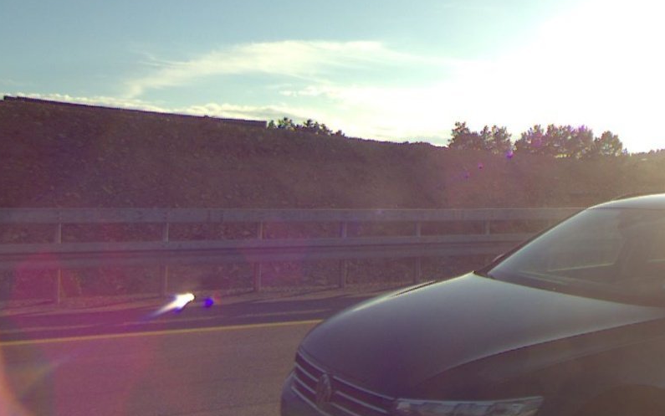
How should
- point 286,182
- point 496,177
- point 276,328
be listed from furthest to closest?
point 496,177 > point 286,182 > point 276,328

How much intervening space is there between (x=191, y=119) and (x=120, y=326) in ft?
42.3

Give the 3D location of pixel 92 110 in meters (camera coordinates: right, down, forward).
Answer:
(-5.62, -2.24, 20.15)

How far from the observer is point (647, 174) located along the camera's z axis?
85.7ft

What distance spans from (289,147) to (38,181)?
620 cm

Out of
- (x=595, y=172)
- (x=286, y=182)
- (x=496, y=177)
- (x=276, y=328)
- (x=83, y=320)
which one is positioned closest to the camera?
(x=276, y=328)

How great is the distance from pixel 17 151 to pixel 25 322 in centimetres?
964

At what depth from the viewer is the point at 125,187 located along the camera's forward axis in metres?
17.9

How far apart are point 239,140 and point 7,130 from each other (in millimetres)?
5136

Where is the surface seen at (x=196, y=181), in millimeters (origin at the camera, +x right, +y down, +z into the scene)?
(-2976, -578, 18769)

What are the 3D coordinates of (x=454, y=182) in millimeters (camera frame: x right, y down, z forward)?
(3309, -643, 21965)

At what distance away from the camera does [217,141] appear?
20.2 meters

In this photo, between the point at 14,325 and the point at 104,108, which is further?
the point at 104,108

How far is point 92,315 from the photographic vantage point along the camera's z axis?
373 inches

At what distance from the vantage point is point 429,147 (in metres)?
23.1

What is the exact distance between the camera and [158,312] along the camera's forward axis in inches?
377

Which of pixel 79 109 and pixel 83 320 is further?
pixel 79 109

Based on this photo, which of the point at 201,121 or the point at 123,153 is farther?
the point at 201,121

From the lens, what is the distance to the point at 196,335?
803 centimetres

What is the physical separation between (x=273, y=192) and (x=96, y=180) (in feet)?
12.8

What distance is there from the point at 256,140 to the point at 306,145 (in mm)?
1306

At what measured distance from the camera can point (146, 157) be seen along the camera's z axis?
1903 cm

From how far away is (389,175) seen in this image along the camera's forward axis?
70.4 ft
